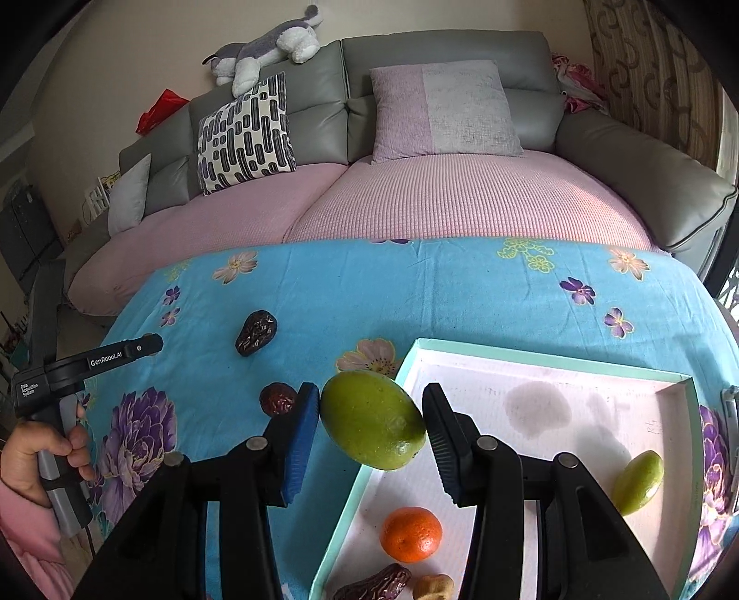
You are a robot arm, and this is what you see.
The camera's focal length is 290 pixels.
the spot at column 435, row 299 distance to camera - 300 mm
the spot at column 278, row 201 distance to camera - 635 mm
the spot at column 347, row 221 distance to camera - 480 mm
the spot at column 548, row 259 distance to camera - 309 mm
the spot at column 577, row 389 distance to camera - 190 mm
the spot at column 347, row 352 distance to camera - 277 mm
